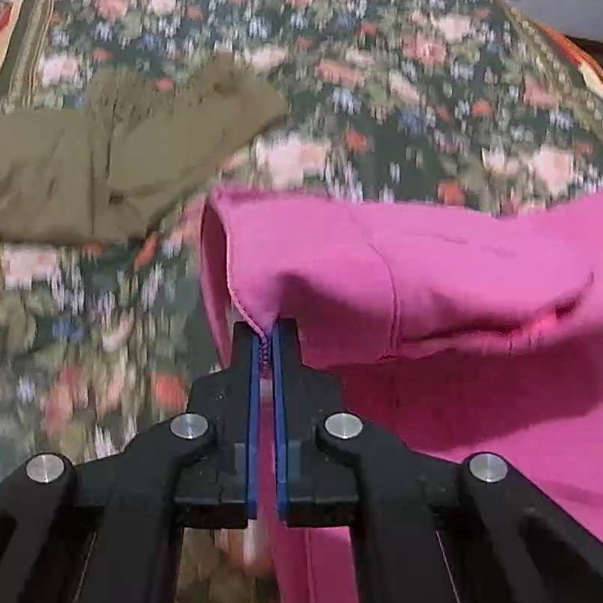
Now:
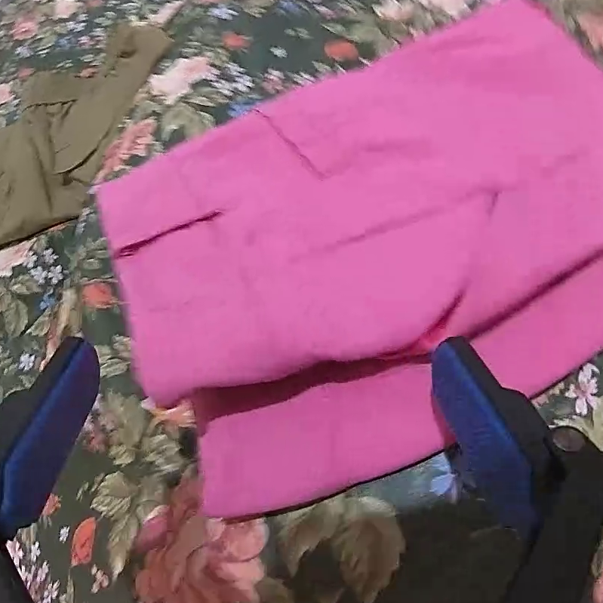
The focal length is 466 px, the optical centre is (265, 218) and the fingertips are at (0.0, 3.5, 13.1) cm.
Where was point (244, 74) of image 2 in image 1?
[358, 181]
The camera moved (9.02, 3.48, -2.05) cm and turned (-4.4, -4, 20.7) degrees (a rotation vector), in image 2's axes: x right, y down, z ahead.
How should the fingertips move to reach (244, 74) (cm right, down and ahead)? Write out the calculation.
Match in image 1: (358, 181)
Lens distortion: small
With the camera's turn undone = (358, 181) rotated by (4.4, 4, -20.7) degrees = (367, 107)
Parallax in x = 367 - 244 = 123 px
Pixels from centre = 367 - 265 = 102 px
Depth = (focal length * move right - pixels from centre * move ahead) / parallax = (466 * 9.02 - 102 * (-2.05)) / 123 = (4203.32 - (-209.1)) / 123 = 4412.42 / 123 = 35.9 cm
Right of the camera ~ -1.7 cm
Down from the camera ~ -11.5 cm
From the fingertips = (right, down, depth) - fingertips = (-1.7, -11.5, 35.9) - (0.0, 3.5, 13.1) = (-1.7, -15.0, 22.8) cm
Between the fingers? no
